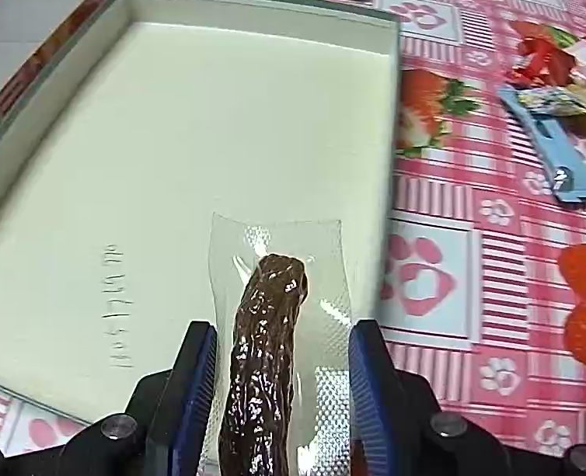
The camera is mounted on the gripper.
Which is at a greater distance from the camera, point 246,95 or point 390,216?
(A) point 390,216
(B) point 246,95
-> B
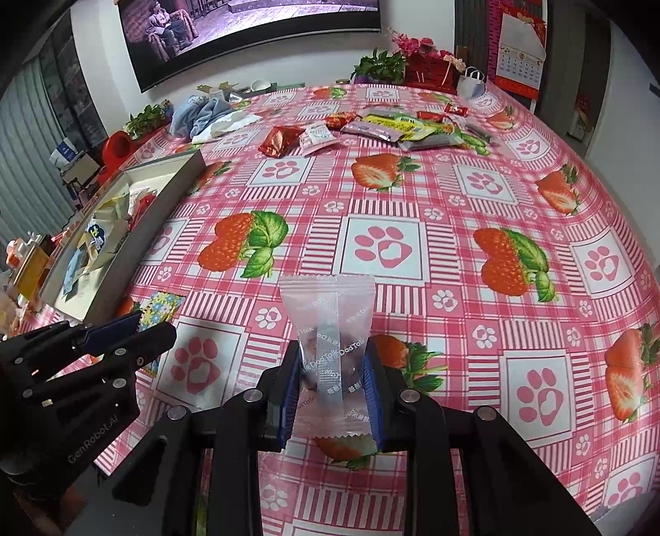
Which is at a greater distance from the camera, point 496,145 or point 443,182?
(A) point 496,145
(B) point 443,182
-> A
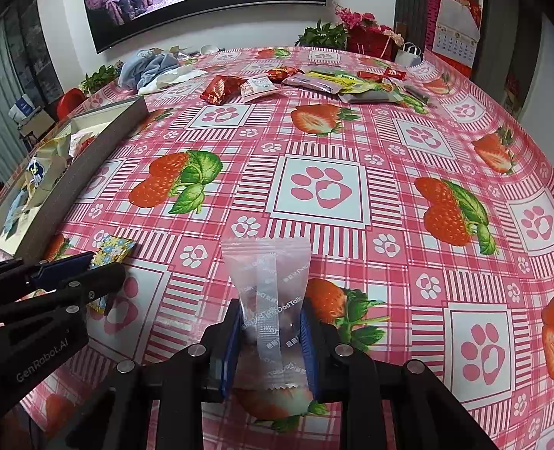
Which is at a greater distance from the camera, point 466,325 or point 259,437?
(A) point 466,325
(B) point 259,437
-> A
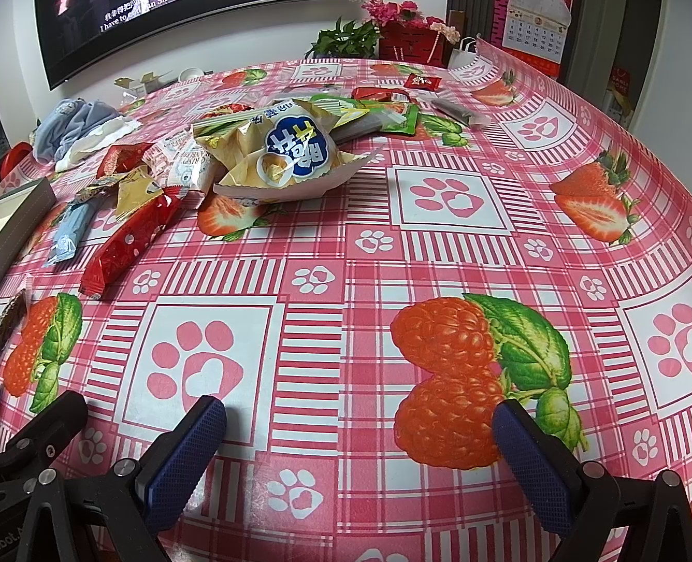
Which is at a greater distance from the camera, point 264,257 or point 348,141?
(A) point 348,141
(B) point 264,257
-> A
